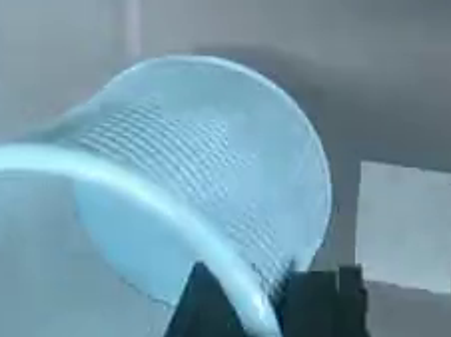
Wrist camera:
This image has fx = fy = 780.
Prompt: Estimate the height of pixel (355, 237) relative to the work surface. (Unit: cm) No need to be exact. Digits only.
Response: 0

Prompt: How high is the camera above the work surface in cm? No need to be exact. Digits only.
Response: 25

